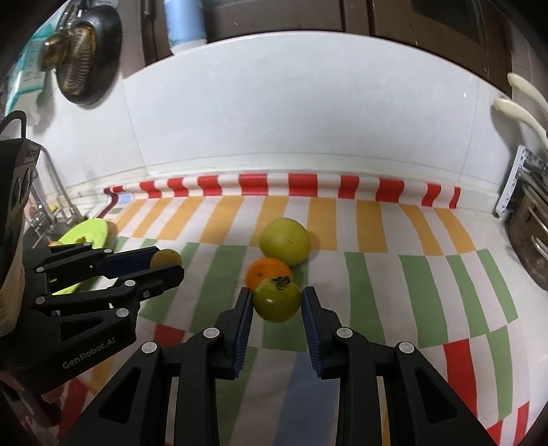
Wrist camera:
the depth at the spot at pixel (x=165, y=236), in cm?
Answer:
27.0
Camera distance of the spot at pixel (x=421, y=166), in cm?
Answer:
26.6
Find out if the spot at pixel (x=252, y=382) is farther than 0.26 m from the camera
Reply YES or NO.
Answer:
NO
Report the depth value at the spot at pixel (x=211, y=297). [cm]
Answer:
19.7
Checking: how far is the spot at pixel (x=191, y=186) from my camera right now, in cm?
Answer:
32.7
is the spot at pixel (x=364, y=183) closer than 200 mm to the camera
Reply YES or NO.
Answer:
NO
